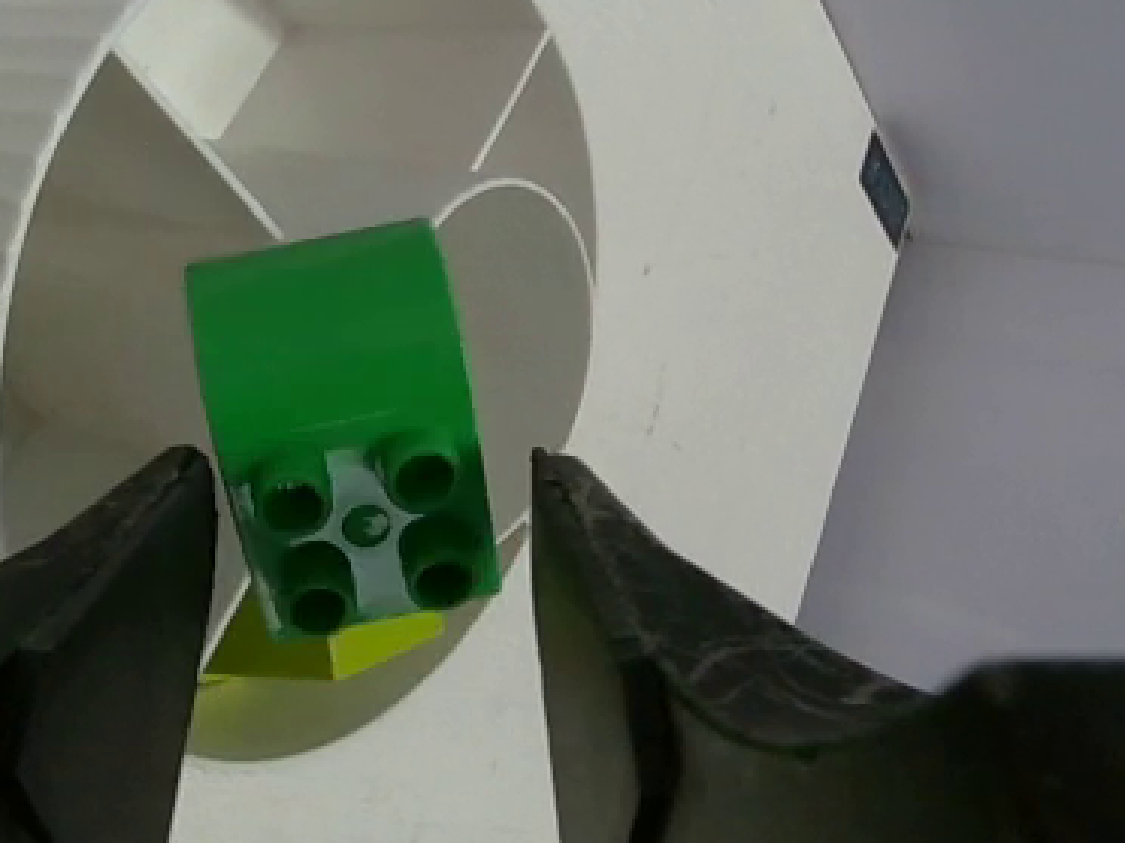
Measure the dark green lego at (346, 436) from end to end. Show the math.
Actual size ≈ 4.7 cm
Edge pixels: (306, 243), (385, 619)
Size in the image = √((385 - 306)² + (619 - 243)²) = 384 px
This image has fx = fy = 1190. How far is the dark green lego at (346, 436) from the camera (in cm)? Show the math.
Distance = focal length × actual size / size in the image = 1190 × 4.7 / 384 = 14.6 cm
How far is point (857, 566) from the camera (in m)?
0.771
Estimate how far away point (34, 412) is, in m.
0.223
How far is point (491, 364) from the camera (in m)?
0.218
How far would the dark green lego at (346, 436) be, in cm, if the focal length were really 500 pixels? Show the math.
Distance = focal length × actual size / size in the image = 500 × 4.7 / 384 = 6.1 cm
